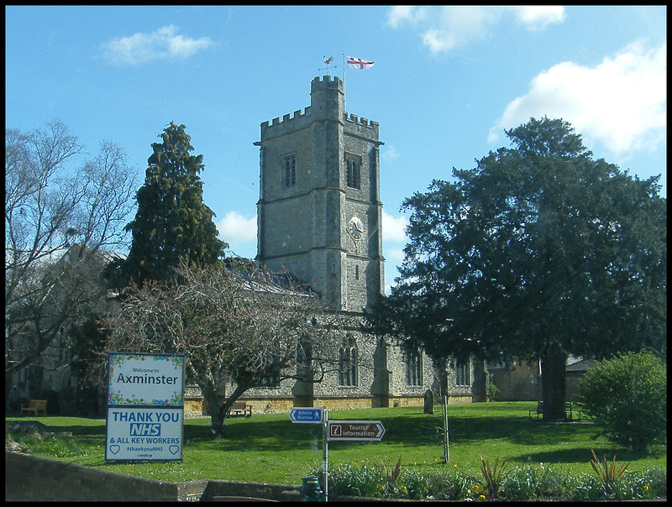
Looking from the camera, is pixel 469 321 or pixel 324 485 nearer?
pixel 324 485

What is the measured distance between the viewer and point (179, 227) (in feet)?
101

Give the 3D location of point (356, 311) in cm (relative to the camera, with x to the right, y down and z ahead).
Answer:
(155, 441, 5112)

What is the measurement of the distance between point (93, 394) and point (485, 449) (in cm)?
2495

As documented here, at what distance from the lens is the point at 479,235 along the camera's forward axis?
88.4 feet

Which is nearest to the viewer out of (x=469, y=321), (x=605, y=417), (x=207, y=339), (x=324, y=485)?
(x=324, y=485)

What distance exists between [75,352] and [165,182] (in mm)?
8675

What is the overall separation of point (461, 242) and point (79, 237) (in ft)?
50.6

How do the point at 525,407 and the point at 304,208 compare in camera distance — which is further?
the point at 304,208

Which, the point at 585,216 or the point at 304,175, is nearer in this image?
the point at 585,216

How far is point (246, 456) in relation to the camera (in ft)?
60.4

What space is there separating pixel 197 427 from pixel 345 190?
3053 cm

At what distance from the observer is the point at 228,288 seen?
23719 mm

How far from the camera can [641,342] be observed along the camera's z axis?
24.8 m

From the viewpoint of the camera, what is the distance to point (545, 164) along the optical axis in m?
26.8

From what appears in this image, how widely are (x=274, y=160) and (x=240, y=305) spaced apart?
36333 millimetres

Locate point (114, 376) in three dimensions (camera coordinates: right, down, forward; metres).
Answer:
(-4.78, 2.66, 14.62)

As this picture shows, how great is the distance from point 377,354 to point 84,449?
34458 mm

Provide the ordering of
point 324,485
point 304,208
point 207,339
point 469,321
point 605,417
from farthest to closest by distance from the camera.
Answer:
point 304,208, point 469,321, point 207,339, point 605,417, point 324,485

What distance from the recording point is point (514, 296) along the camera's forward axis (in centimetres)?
2608

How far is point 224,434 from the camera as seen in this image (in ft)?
80.3

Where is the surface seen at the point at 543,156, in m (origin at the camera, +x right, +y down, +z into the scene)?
(8.88, -4.14, 28.92)

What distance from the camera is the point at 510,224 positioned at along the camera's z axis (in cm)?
2716
